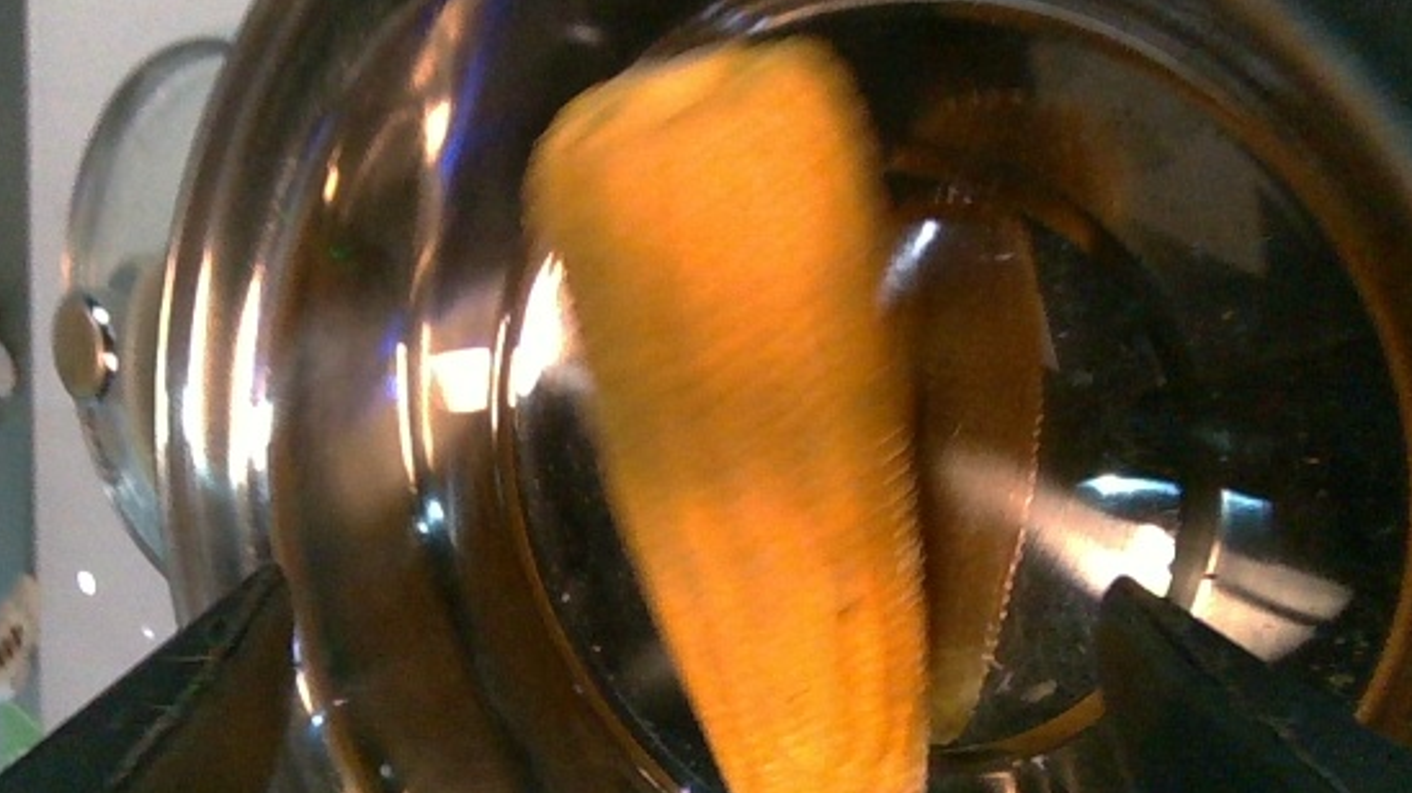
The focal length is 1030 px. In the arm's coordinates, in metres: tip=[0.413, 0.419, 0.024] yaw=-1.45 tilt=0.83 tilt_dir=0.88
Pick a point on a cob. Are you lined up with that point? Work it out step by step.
Cob: pixel (753, 518)
Going straight down, the gripper lands at: (1021, 519)
Offset right in the picture ~ -0.022 m
Offset up in the picture ~ 0.004 m
Picture right, in the arm's axes = (cos(yaw), sin(yaw)) = (cos(-1.45), sin(-1.45)) = (0.121, -0.993)
Picture up, in the arm's axes = (-sin(yaw), cos(yaw)) = (0.993, 0.121)
Move = offset right * picture right + offset up * picture up = -0.022 * (0.121, -0.993) + 0.004 * (0.993, 0.121) = (0.001, 0.022) m
Target = tip + move = (0.413, 0.419) + (0.001, 0.022) = (0.414, 0.441) m
Length of the move = sqrt(0.001**2 + 0.022**2) = 0.022 m
Lined up (within 0.02 m)? 0.022 >= 0.02, so no
